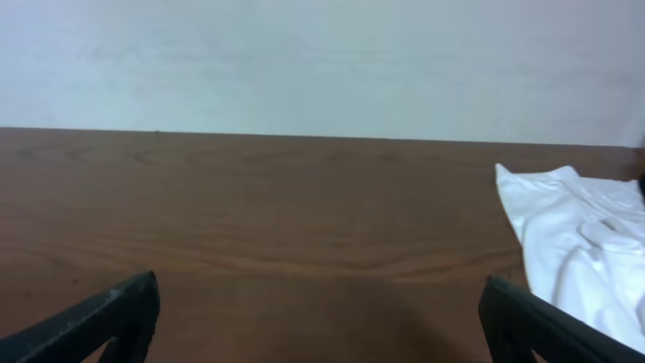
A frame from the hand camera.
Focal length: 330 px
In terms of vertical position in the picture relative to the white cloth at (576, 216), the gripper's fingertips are further down.
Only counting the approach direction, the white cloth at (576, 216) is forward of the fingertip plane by 10.6 in.
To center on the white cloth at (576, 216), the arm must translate right.
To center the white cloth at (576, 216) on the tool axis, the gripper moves 12.2 in to the right and 5.2 in down.
